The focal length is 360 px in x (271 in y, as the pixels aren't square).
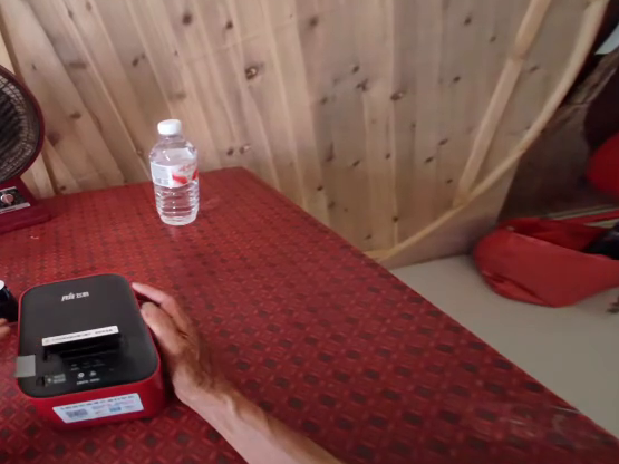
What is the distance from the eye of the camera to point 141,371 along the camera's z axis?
0.27 m

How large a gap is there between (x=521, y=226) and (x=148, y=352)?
1.96m

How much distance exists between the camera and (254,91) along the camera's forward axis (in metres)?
0.97

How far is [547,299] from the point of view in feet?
7.50

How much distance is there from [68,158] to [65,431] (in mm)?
773

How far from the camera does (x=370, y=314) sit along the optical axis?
20.78 inches

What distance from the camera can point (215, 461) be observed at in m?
0.32

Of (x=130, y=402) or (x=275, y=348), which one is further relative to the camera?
(x=275, y=348)

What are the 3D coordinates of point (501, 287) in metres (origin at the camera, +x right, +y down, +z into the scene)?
(0.684, 0.307, 2.181)

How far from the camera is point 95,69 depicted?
2.246 feet

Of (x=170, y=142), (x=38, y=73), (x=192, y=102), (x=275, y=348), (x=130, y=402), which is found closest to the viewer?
(x=130, y=402)

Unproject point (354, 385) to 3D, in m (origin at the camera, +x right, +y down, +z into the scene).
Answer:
(0.037, 0.196, 0.430)

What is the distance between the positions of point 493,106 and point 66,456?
163.7cm

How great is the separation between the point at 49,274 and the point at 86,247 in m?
0.10

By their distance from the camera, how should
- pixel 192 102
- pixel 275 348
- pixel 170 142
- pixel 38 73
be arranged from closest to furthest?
pixel 275 348 < pixel 170 142 < pixel 38 73 < pixel 192 102

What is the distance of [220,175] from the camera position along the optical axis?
83.5 cm

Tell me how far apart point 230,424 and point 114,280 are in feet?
0.63

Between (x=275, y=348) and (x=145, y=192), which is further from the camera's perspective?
(x=145, y=192)

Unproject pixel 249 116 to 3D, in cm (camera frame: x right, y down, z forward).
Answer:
(-13.0, -39.4, 100.6)

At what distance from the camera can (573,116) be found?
237.6cm

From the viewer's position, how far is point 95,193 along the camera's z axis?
713mm

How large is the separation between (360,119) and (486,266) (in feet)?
4.18
